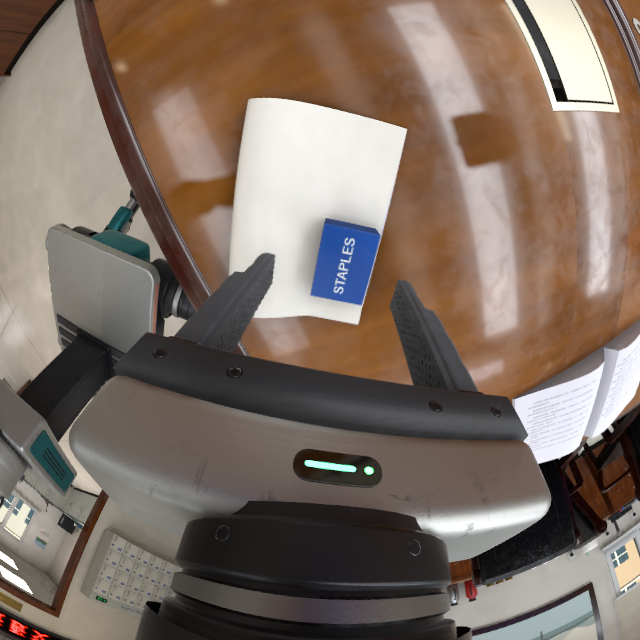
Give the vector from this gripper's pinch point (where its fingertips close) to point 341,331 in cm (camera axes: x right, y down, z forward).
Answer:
(1.3, 4.2, 10.7)

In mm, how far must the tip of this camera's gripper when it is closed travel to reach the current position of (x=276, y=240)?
75

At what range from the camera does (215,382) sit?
0.223 feet

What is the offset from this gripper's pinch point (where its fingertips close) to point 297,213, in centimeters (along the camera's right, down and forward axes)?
(-3.1, -6.6, 3.1)

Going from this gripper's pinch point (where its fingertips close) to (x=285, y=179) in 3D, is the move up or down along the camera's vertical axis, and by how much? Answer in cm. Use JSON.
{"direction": "up", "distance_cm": 9.0}

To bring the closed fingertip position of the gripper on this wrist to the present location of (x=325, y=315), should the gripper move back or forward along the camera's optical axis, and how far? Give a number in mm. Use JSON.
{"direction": "forward", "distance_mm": 96}

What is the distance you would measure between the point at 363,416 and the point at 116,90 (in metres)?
0.390

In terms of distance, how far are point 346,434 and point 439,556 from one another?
0.035m

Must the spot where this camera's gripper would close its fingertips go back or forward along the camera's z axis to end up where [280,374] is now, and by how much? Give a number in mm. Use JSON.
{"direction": "back", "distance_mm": 130}

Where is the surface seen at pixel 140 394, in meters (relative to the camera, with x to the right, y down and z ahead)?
(-0.044, 0.018, 0.057)

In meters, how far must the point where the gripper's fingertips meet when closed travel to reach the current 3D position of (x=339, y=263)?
0.042

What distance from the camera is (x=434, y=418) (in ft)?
0.230

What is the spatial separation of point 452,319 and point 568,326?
0.204 meters

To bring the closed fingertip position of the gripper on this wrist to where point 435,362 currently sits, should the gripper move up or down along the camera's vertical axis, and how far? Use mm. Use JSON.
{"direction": "down", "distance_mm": 48}

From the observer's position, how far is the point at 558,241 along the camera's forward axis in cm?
23.3

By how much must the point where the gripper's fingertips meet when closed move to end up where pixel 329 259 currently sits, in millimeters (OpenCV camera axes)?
(-3, -24, 35)

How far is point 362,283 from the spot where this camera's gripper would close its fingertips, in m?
0.053

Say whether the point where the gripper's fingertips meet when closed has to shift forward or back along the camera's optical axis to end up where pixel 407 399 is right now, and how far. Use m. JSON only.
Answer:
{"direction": "back", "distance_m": 0.130}

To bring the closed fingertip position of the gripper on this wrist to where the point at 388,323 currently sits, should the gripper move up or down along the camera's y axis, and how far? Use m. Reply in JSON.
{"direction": "down", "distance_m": 0.033}

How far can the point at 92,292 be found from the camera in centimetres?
46.7
